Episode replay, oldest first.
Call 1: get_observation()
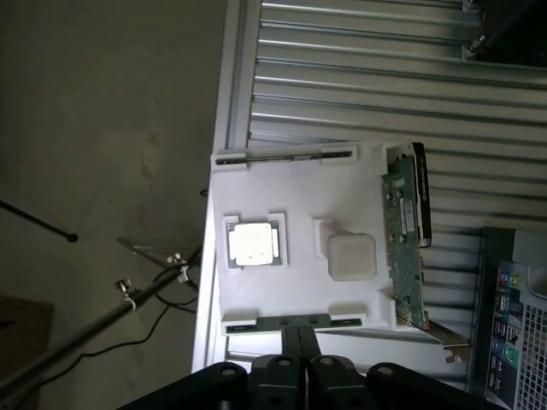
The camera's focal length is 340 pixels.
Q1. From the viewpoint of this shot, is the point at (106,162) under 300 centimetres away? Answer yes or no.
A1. yes

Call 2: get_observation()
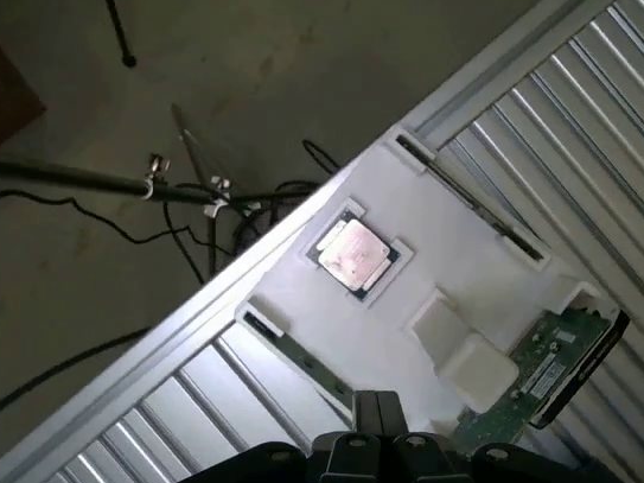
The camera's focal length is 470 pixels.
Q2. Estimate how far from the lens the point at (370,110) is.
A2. around 118.8 centimetres

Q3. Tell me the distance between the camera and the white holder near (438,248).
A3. around 34.9 centimetres

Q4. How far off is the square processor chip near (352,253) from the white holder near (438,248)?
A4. around 6.6 centimetres

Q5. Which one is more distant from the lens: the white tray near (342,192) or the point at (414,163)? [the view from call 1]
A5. the white tray near (342,192)

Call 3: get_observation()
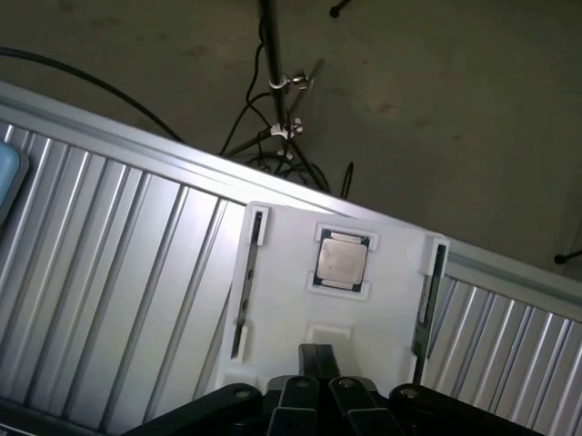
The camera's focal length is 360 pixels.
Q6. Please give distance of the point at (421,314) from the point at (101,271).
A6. around 31.0 centimetres

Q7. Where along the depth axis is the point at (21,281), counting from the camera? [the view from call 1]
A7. around 125.2 centimetres

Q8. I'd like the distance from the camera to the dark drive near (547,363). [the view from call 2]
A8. around 29.4 centimetres

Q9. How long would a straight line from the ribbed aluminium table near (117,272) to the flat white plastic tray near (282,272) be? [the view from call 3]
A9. around 16.2 centimetres

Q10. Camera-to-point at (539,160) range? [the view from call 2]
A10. around 35.1 centimetres

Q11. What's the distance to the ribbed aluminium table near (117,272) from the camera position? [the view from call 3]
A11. around 34.9 centimetres

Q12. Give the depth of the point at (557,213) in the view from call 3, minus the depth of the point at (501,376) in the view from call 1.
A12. 88.4 centimetres

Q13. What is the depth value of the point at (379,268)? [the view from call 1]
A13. around 35.1 centimetres

